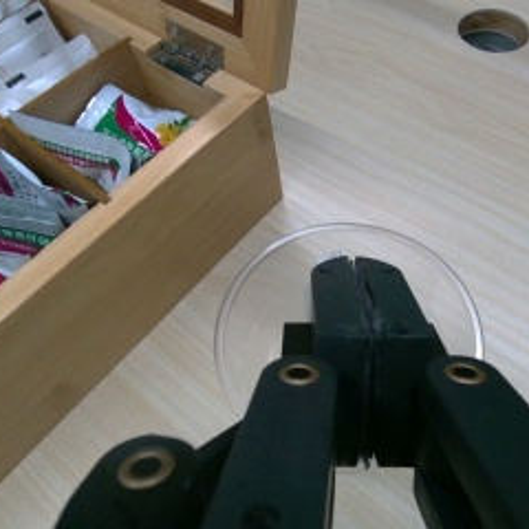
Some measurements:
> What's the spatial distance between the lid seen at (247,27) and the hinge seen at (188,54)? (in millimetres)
40mm
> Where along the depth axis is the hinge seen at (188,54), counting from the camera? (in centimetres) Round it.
22cm
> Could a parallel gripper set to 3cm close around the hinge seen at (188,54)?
yes
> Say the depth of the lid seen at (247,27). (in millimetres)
197mm
